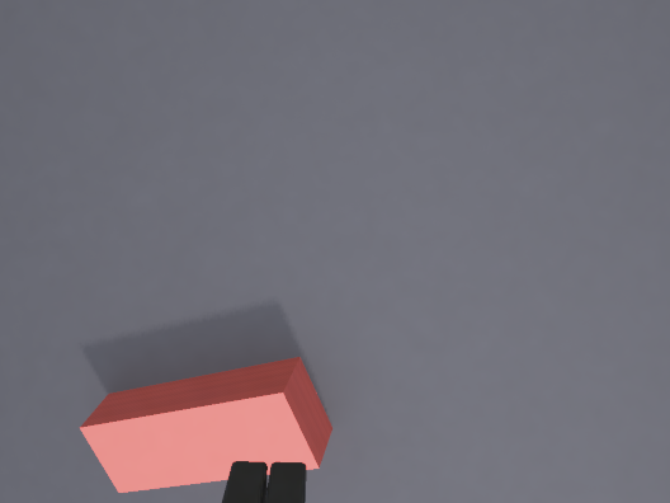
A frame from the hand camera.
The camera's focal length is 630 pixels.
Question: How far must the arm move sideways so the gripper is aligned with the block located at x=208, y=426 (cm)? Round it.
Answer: Estimate: 4 centimeters to the left.

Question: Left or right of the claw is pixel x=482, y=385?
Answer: Right!

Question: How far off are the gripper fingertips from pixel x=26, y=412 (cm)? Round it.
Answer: roughly 27 centimeters

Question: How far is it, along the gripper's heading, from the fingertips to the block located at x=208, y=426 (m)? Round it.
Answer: Around 0.14 meters forward.

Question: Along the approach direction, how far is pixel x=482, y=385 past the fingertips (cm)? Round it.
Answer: 13 centimeters.

